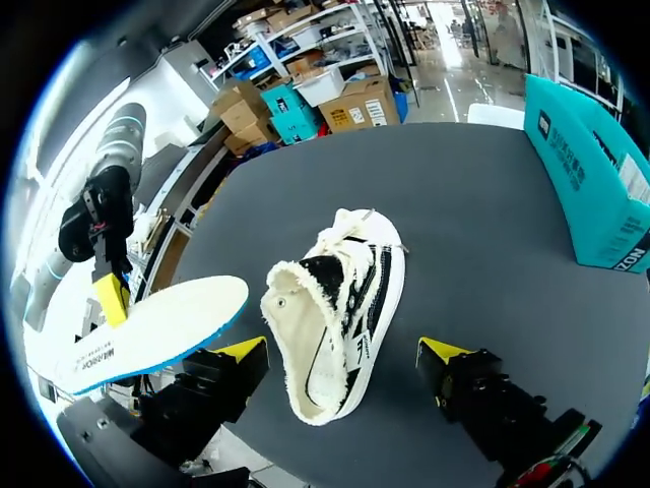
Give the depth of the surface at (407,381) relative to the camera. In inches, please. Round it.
8 in
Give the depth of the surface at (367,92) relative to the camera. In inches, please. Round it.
43 in
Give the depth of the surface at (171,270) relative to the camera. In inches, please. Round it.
40 in
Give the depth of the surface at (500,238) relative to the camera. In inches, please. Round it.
9 in
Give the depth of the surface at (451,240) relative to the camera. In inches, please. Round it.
10 in
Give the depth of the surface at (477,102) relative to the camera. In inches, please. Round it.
59 in
